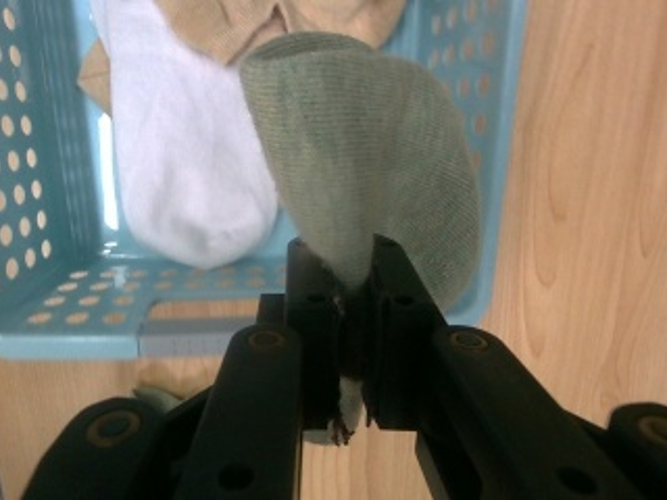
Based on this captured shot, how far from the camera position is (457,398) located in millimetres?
65

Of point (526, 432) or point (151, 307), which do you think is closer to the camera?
point (526, 432)

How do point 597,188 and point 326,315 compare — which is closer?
point 326,315

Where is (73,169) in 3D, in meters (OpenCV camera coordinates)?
(-0.135, -0.042, 0.224)

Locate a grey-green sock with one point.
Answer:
[365,157]

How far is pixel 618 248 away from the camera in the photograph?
11.78 inches

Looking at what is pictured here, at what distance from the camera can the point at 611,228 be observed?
29.4 cm

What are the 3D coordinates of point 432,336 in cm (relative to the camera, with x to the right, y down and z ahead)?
(1.6, 1.4, 7.7)

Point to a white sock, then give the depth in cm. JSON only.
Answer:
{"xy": [178, 157], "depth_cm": 20.9}

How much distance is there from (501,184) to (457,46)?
0.07m

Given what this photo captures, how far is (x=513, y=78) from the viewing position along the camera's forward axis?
17.4cm

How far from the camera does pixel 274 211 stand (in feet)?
0.77

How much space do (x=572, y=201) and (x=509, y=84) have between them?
138mm

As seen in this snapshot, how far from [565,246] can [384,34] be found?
17.1cm

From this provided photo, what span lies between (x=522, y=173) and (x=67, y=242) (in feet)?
0.85

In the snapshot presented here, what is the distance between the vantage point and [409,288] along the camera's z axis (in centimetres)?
8.5

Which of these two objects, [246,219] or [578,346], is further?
[578,346]

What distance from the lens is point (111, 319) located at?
18.2 cm

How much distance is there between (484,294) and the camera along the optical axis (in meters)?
0.20
